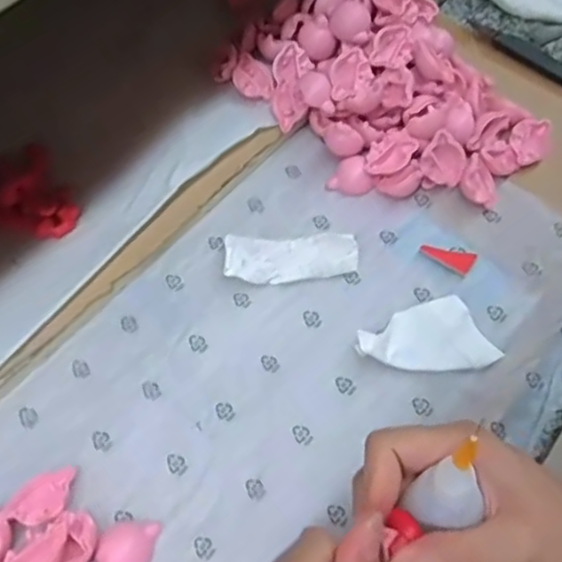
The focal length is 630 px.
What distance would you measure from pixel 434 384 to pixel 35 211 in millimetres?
270

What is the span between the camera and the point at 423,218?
16.65 inches

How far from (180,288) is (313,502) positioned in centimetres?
15.2

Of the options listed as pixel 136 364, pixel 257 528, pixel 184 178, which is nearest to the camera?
pixel 257 528

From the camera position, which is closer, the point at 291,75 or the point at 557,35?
the point at 291,75

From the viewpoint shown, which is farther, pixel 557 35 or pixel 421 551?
pixel 557 35

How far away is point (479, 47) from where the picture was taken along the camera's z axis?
1.641 feet

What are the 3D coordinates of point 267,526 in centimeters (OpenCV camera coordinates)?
(-0.7, 12.8, 33.5)

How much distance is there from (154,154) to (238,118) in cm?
6.4

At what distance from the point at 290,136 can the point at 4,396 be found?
0.25m

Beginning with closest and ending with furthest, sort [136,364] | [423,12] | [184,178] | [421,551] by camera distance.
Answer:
1. [421,551]
2. [136,364]
3. [184,178]
4. [423,12]

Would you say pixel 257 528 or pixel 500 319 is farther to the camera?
pixel 500 319

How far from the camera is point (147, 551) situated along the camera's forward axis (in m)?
0.33

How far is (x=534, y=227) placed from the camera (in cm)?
41.3

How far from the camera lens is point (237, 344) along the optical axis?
0.39 metres

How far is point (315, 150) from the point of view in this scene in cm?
44.9

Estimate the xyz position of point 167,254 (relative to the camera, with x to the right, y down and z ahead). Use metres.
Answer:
(-0.074, -0.017, 0.409)

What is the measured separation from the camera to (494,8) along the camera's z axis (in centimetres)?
52.6

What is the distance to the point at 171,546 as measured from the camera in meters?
0.33

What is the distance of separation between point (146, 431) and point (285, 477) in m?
0.08

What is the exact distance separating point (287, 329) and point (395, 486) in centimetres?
15.4

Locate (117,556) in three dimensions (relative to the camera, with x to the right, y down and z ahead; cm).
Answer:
(-8.3, 13.9, 32.5)

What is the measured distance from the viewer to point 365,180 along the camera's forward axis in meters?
0.43
